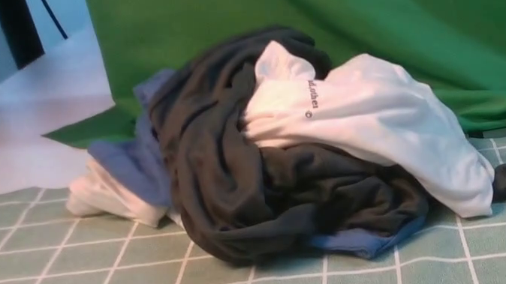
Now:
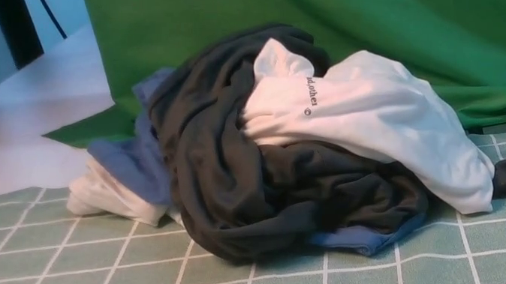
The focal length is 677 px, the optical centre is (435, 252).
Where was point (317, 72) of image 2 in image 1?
[319, 75]
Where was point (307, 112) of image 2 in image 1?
[308, 115]
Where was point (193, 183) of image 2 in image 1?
[193, 184]
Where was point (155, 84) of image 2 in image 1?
[156, 85]
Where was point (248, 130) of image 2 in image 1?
[249, 132]
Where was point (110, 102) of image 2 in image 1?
[111, 103]
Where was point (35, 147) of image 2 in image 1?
[35, 147]
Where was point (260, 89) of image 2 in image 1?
[261, 91]
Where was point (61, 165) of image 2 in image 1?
[61, 165]
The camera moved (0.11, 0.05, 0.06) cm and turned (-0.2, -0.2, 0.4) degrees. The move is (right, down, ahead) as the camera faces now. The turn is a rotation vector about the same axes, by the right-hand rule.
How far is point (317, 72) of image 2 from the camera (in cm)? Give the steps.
Same point in image 1: (319, 75)
Lens distortion: small
With the camera's turn undone = (319, 75) rotated by (0.2, 0.2, -0.4) degrees = (320, 73)
Parallax in x = 320 - 317 = 3 px, too small to triangulate
Depth by eye ≈ 53.4 cm
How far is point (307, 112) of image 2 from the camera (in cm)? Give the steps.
Same point in image 1: (308, 115)
Lens distortion: small
With the camera's turn undone = (308, 115) rotated by (0.2, 0.2, -0.4) degrees = (309, 114)
Parallax in x = 309 - 307 = 2 px, too small to triangulate
Depth by eye ≈ 44.0 cm
